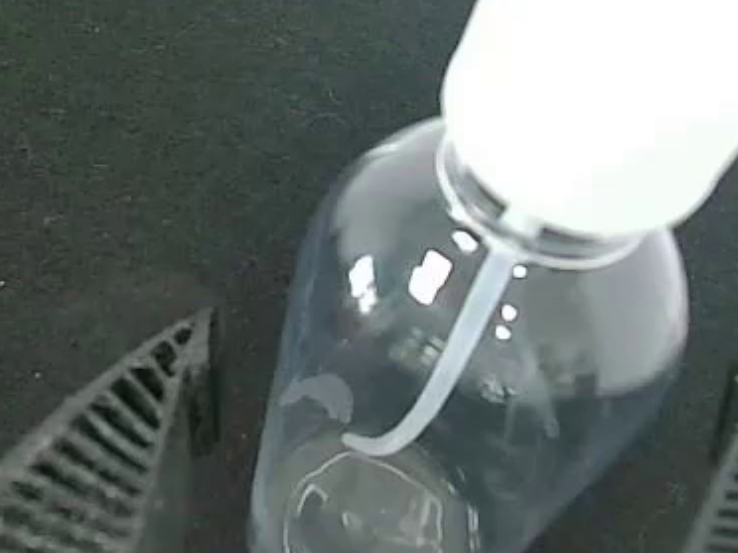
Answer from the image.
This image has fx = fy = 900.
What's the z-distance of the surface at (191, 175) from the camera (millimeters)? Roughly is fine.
196 millimetres
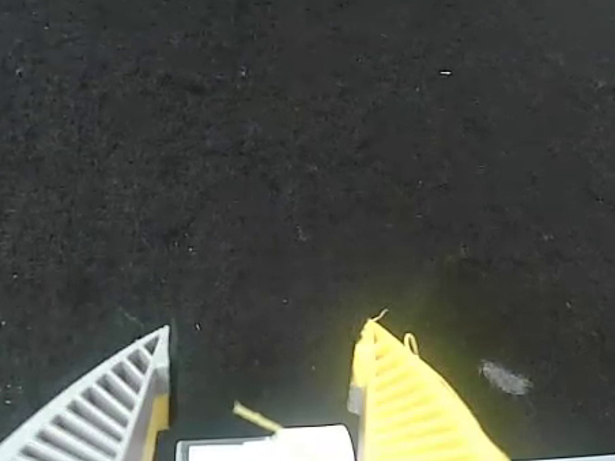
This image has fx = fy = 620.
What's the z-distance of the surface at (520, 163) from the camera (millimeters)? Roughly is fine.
214 millimetres
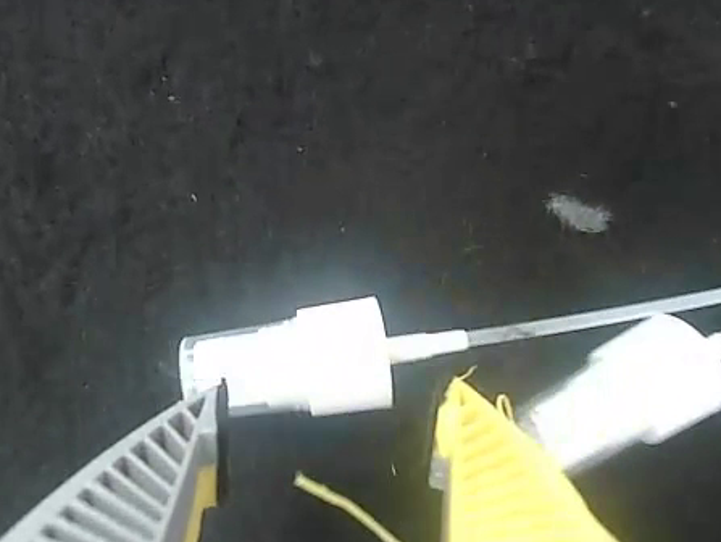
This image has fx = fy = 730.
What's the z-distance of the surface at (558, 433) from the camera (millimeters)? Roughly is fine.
155 millimetres
